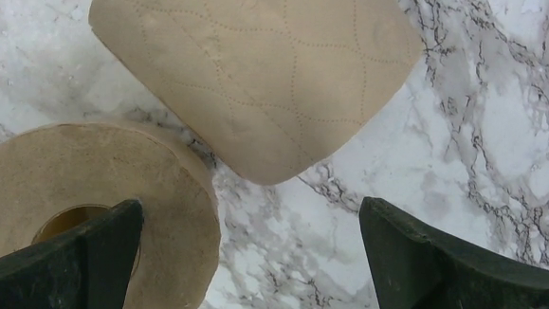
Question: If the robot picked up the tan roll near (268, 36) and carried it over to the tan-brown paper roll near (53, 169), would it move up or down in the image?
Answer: Down

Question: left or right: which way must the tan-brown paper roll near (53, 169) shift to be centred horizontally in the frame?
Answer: Right

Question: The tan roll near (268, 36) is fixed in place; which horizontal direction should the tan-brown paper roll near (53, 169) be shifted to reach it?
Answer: Right

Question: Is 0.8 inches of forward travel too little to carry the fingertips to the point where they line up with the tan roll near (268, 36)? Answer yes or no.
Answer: Yes

